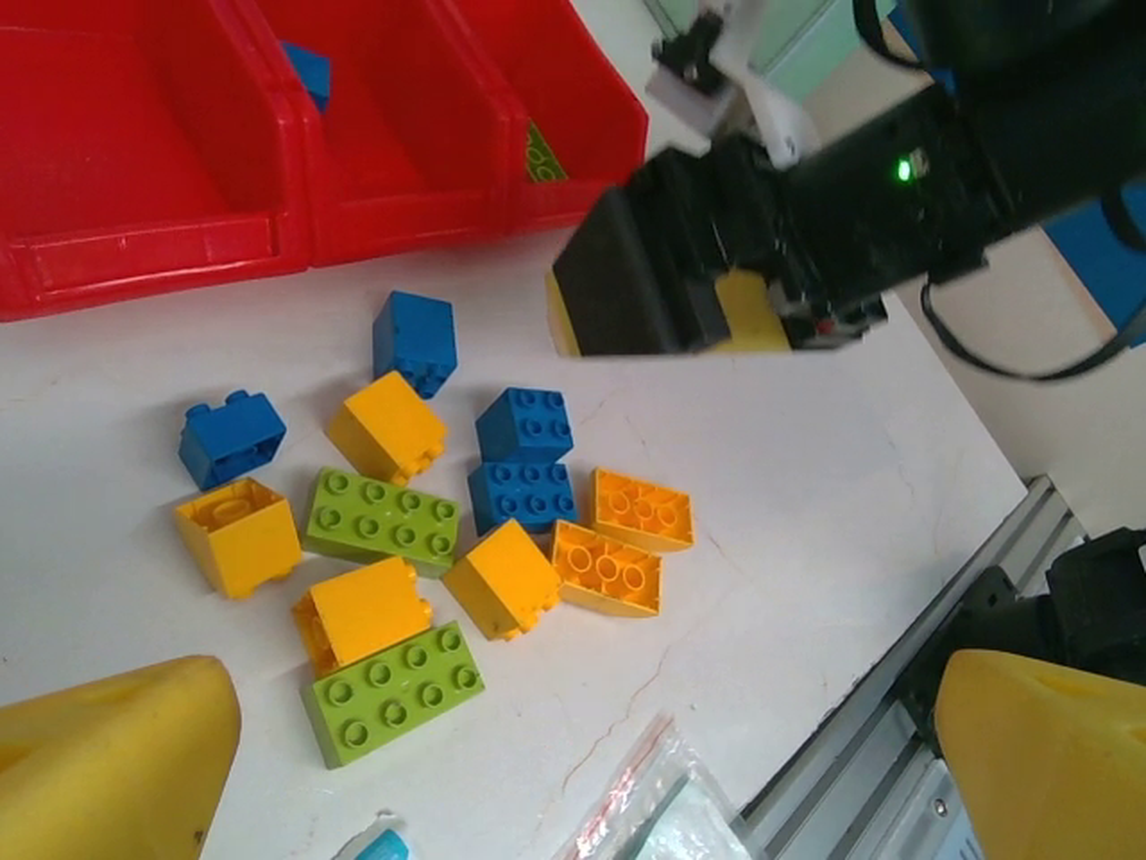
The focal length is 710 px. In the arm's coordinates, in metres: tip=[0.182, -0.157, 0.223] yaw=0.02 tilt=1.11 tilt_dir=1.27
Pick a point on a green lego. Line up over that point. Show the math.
Green lego: at (376, 699)
Where the gripper would land: (265, 806)
Error right in the picture ~ 0.029 m
Error up in the picture ~ 0.035 m
Picture right, in the arm's axes = (cos(yaw), sin(yaw)) = (cos(0.02), sin(0.02)) = (1.000, 0.020)
Picture up, in the arm's axes = (-sin(yaw), cos(yaw)) = (-0.020, 1.000)
Move = error right * picture right + error up * picture up = 0.029 * (1.000, 0.020) + 0.035 * (-0.020, 1.000) = (0.028, 0.036) m
Target = tip + move = (0.182, -0.157) + (0.028, 0.036) = (0.210, -0.121) m
Distance to move = sqrt(0.028**2 + 0.036**2) = 0.046 m
Lined up to begin with (within 0.02 m)? 0.046 >= 0.02, so no
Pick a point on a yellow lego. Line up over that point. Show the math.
Yellow lego: at (237, 529)
Where the gripper would land: (265, 806)
Error right in the picture ~ -0.034 m
Error up in the picture ~ 0.087 m
Picture right, in the arm's axes = (cos(yaw), sin(yaw)) = (cos(0.02), sin(0.02)) = (1.000, 0.020)
Picture up, in the arm's axes = (-sin(yaw), cos(yaw)) = (-0.020, 1.000)
Move = error right * picture right + error up * picture up = -0.034 * (1.000, 0.020) + 0.087 * (-0.020, 1.000) = (-0.036, 0.086) m
Target = tip + move = (0.182, -0.157) + (-0.036, 0.086) = (0.146, -0.071) m
Distance to move = sqrt((-0.036)**2 + 0.086**2) = 0.093 m
Lined up to begin with (within 0.02 m)? 0.093 >= 0.02, so no
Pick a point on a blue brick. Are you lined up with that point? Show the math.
Blue brick: at (228, 439)
Where the gripper would land: (265, 806)
Error right in the picture ~ -0.046 m
Error up in the picture ~ 0.120 m
Picture right, in the arm's axes = (cos(yaw), sin(yaw)) = (cos(0.02), sin(0.02)) = (1.000, 0.020)
Picture up, in the arm's axes = (-sin(yaw), cos(yaw)) = (-0.020, 1.000)
Move = error right * picture right + error up * picture up = -0.046 * (1.000, 0.020) + 0.120 * (-0.020, 1.000) = (-0.048, 0.119) m
Target = tip + move = (0.182, -0.157) + (-0.048, 0.119) = (0.134, -0.038) m
Distance to move = sqrt((-0.048)**2 + 0.119**2) = 0.128 m
Lined up (within 0.02 m)? 0.128 >= 0.02, so no
